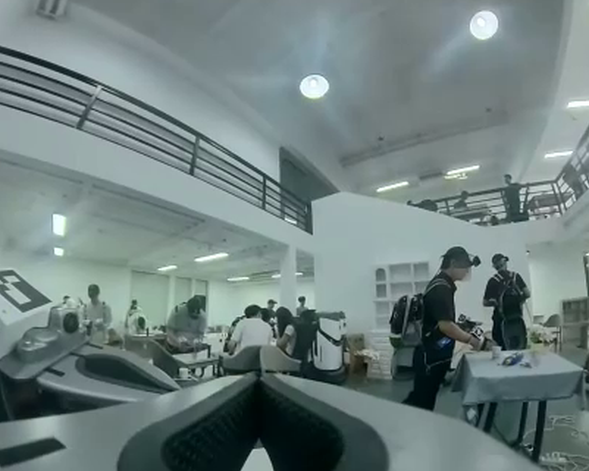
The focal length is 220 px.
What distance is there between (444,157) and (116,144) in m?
8.832

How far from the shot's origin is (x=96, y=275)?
14.525 feet

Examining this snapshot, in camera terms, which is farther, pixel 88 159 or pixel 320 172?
pixel 320 172

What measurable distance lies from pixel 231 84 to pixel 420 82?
14.352 ft

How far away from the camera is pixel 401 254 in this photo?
4.048m

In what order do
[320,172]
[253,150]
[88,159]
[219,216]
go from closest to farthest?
[88,159] < [219,216] < [253,150] < [320,172]

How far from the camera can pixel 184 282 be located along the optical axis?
5.890 metres

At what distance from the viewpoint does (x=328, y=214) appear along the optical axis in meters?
5.040

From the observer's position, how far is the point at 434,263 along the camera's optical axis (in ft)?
12.279

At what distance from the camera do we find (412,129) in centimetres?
613.3

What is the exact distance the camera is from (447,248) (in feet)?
12.213

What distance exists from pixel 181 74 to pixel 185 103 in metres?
0.753

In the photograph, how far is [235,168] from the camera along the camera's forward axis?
12.134 feet

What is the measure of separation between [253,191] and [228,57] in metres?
2.717

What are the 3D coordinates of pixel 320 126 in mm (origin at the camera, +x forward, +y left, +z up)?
(5773, -751, 2899)

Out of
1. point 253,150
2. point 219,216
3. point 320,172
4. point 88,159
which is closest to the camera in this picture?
point 88,159

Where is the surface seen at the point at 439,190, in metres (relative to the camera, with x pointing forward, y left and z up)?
(7.724, -5.390, 1.753)

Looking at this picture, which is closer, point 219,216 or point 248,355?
point 248,355

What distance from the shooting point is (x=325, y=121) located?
5614mm

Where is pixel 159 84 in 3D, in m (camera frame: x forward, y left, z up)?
(2.935, 2.109, 2.593)

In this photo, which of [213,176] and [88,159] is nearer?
[88,159]

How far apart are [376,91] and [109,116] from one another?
548.8 centimetres

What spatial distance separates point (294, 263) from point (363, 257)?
4.545 ft
